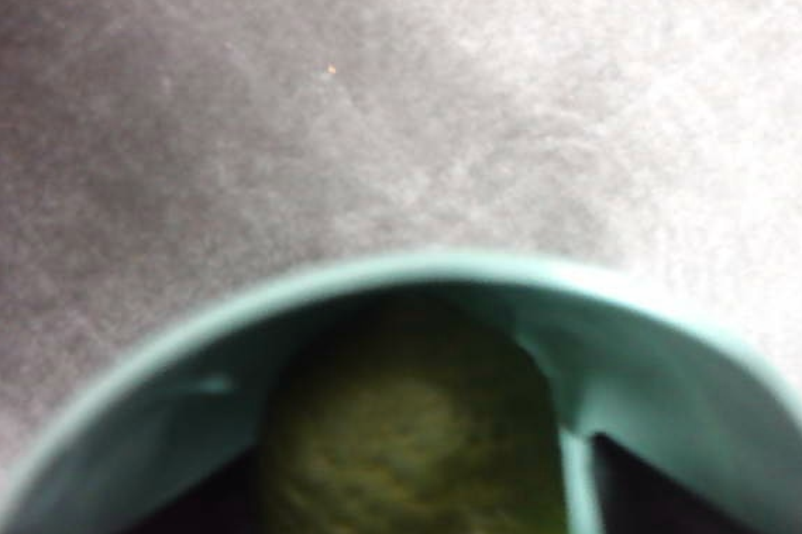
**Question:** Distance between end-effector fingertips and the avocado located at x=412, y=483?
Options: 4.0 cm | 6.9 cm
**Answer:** 4.0 cm

